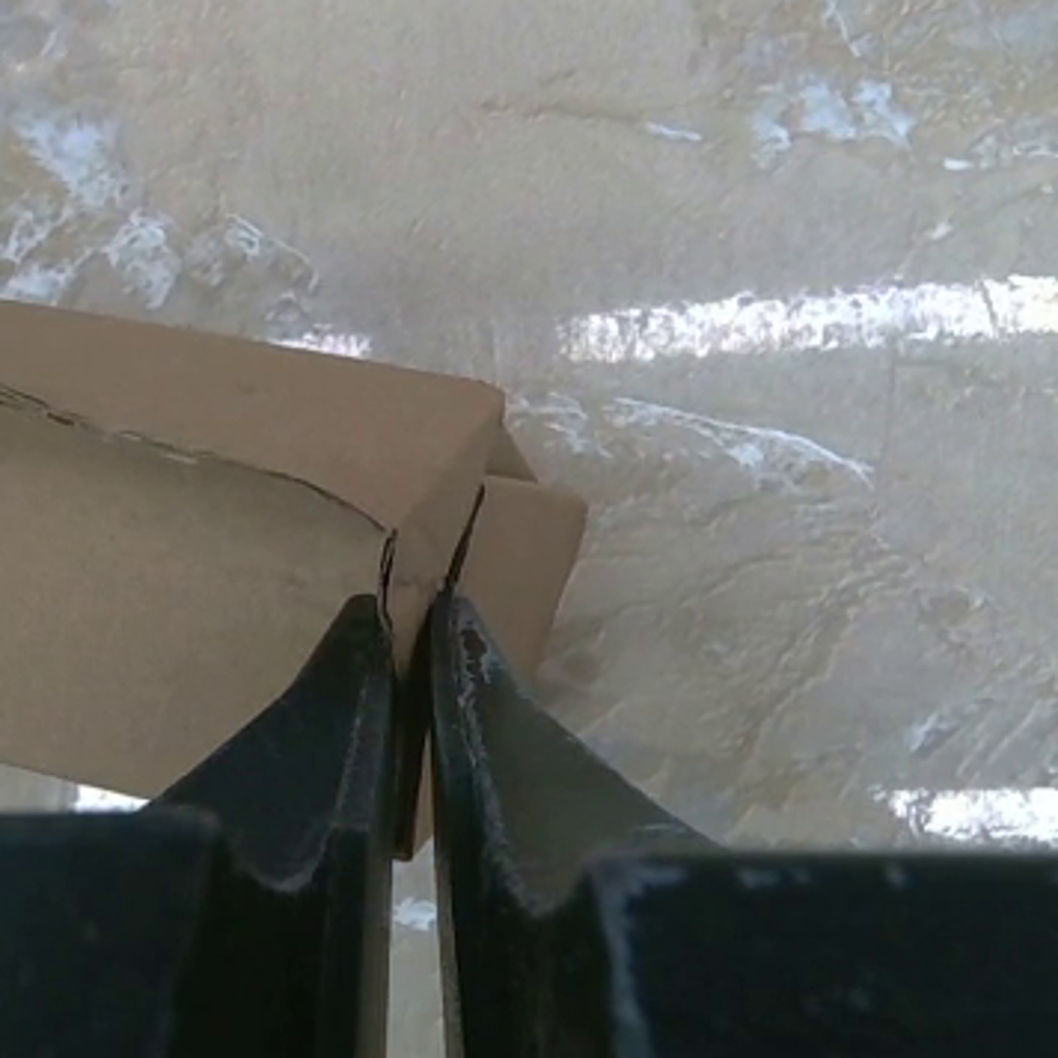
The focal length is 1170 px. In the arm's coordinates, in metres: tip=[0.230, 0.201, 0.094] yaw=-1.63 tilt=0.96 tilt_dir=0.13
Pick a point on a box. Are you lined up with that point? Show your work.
Box: pixel (16, 533)
Spot straight below the gripper: (530, 600)
Offset right in the image ≈ -0.058 m
Offset up in the image ≈ 0.012 m
Image right, in the arm's axes = (cos(yaw), sin(yaw)) = (cos(-1.63), sin(-1.63)) = (-0.059, -0.998)
Image up, in the arm's axes = (-sin(yaw), cos(yaw)) = (0.998, -0.059)
Move = offset right × image right + offset up × image up = -0.058 × (-0.059, -0.998) + 0.012 × (0.998, -0.059) = (0.015, 0.057) m
Goal = tip + move = (0.230, 0.201) + (0.015, 0.057) = (0.245, 0.258) m
Length of the move = √(0.015² + 0.057²) = 0.059 m
Lined up (within 0.02 m)? 0.059 ≥ 0.02, so no
